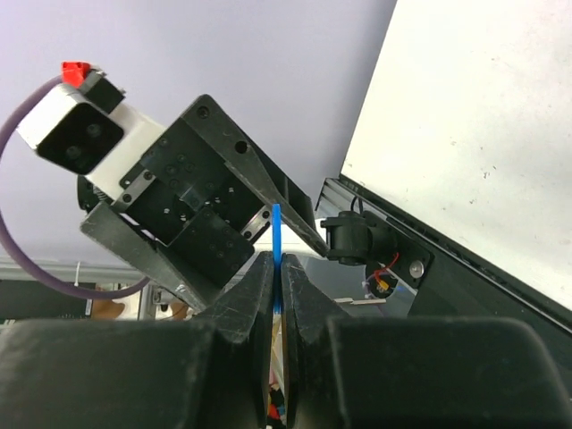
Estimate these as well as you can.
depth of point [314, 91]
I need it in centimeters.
80.5
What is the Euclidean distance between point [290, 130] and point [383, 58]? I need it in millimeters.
253
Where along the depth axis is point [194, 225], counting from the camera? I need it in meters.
0.235
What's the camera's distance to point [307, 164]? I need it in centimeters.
87.2
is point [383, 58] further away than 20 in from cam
yes
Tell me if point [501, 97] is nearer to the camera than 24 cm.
no
